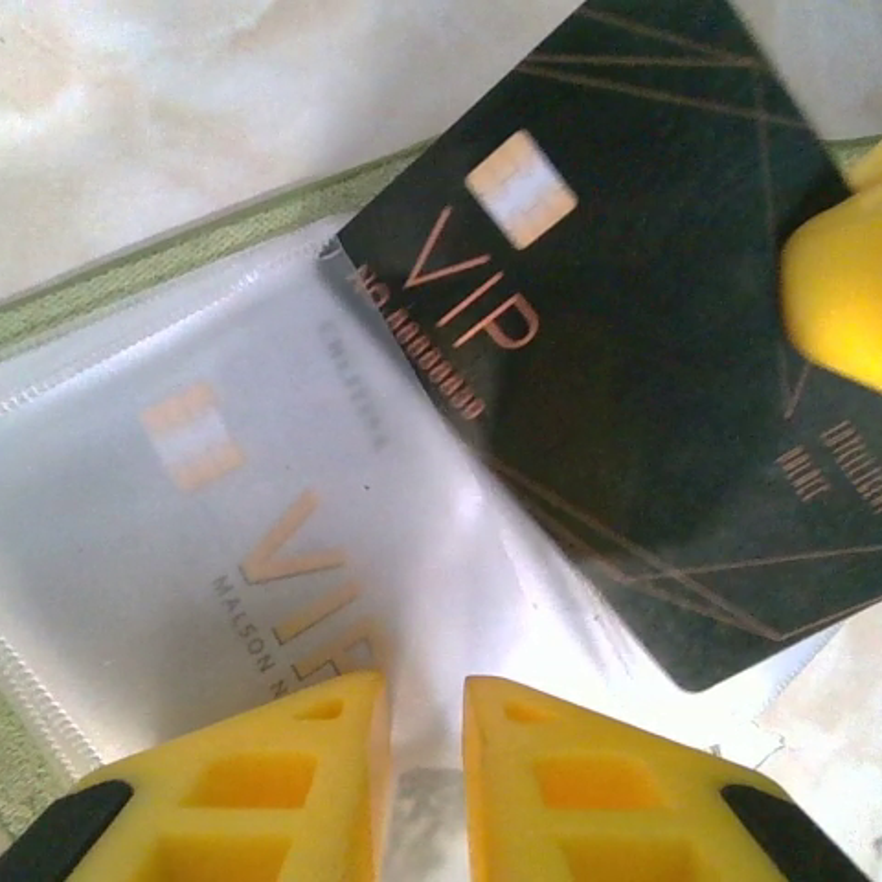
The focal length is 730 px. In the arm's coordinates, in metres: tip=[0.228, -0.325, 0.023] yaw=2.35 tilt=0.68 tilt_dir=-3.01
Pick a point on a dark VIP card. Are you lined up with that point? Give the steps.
Dark VIP card: pixel (566, 267)
Spot straight below the gripper: (410, 702)
Offset right in the picture: about 0.010 m
Offset up in the picture: about 0.055 m
Picture right, in the arm's axes = (cos(yaw), sin(yaw)) = (cos(2.35), sin(2.35)) = (-0.703, 0.711)
Picture up, in the arm's axes = (-sin(yaw), cos(yaw)) = (-0.711, -0.703)
Move = offset right * picture right + offset up * picture up = 0.010 * (-0.703, 0.711) + 0.055 * (-0.711, -0.703) = (-0.046, -0.032) m
New position = tip + move = (0.228, -0.325) + (-0.046, -0.032) = (0.182, -0.357) m
Distance to move = sqrt((-0.046)^2 + (-0.032)^2) = 0.056 m
Lined up (within 0.02 m)? 0.056 >= 0.02, so no
